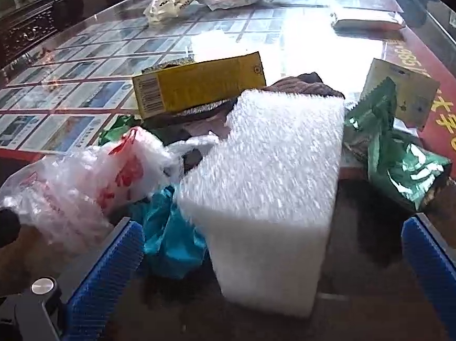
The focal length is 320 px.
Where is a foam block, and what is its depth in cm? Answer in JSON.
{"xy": [273, 185], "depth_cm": 11.5}
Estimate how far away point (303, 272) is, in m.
0.118
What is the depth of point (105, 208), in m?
0.169
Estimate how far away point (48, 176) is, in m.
0.164
